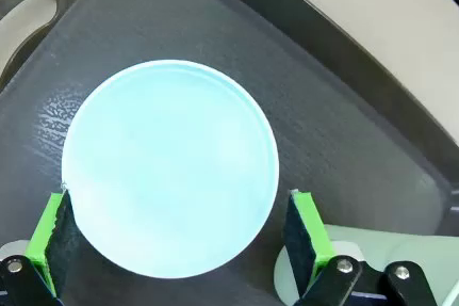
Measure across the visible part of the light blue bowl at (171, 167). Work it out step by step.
Physical size ≈ 11.4 cm
Opposite edges: (134, 65), (207, 271)
Apparent size = √((207 - 134)² + (271 - 65)²) = 219 px
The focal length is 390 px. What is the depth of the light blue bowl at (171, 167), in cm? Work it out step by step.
Depth = focal length × physical size / apparent size = 390 × 11.4 / 219 = 20.3 cm
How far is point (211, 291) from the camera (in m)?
0.236
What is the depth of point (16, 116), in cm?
23.9
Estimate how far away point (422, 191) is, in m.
0.270
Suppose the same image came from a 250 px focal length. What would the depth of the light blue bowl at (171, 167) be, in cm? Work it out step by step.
Depth = focal length × physical size / apparent size = 250 × 11.4 / 219 = 13.0 cm
